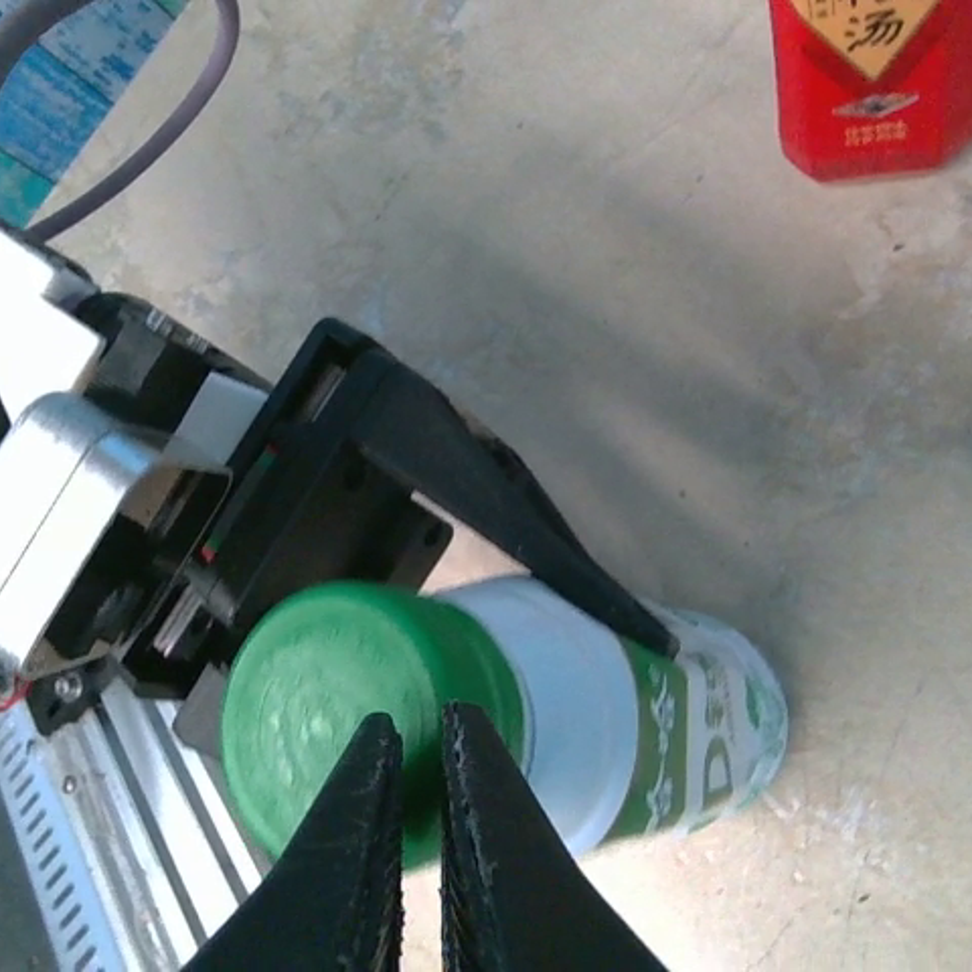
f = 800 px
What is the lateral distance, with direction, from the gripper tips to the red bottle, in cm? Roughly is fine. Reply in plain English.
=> The lateral move that lines the hand up with the red bottle is 14 cm right.
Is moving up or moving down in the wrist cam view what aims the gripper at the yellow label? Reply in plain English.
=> In the wrist camera frame, the gripper points at the yellow label by going up.
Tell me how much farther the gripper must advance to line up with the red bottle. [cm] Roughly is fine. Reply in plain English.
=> The remaining forward travel before the fingers are even with the red bottle is 20 cm.
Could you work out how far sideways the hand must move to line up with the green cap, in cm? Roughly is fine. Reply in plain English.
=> The left/right displacement of the green cap relative to the tool tip is 1 cm left.
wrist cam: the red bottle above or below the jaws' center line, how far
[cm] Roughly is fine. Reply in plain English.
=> In the gripper's frame, the red bottle sits relative to its pointing line, up or down, at 7 cm up.
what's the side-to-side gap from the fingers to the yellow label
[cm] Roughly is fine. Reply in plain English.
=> The sideways correction needed to align the end effector with the yellow label is 13 cm right.
